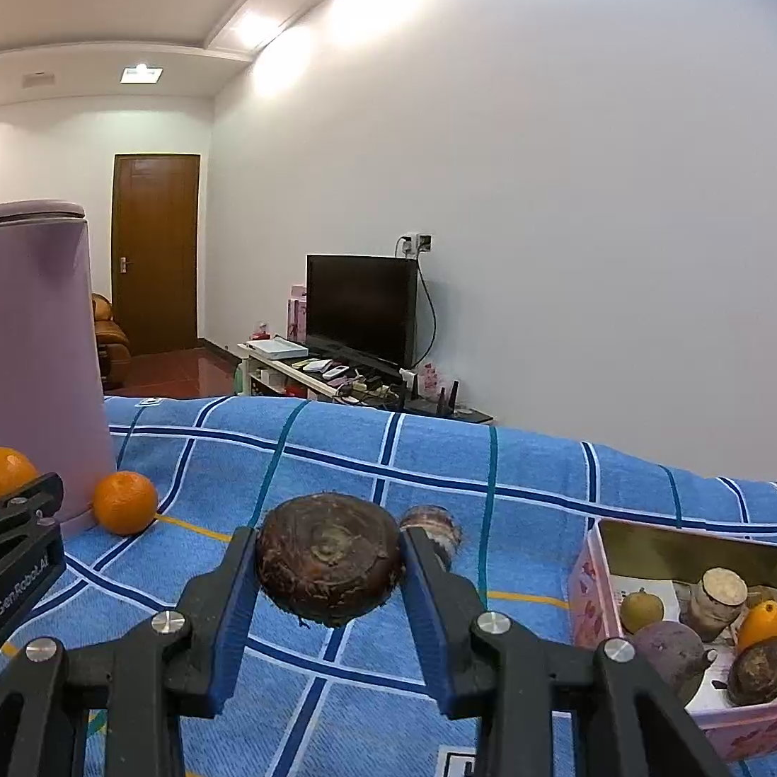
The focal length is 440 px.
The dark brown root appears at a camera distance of 4in.
